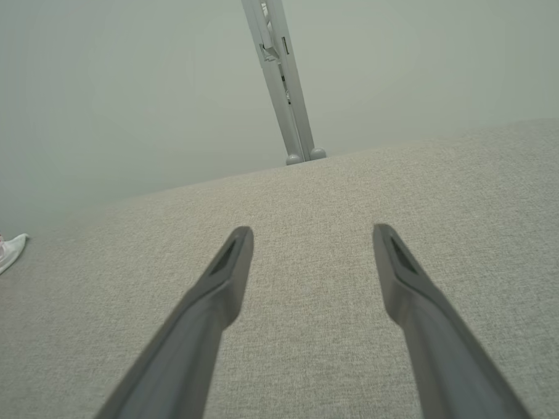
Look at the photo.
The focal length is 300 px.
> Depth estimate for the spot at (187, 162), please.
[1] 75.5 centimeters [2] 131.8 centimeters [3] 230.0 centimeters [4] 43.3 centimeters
[1]
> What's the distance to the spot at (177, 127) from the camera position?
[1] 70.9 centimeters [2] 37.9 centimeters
[1]
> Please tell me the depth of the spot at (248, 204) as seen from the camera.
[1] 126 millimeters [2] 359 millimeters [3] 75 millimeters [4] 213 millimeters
[2]
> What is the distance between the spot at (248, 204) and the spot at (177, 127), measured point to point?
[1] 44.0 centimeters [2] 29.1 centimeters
[1]
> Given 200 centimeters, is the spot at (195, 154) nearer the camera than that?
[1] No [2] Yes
[2]
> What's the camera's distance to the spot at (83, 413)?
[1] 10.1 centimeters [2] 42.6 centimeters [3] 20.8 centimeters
[3]
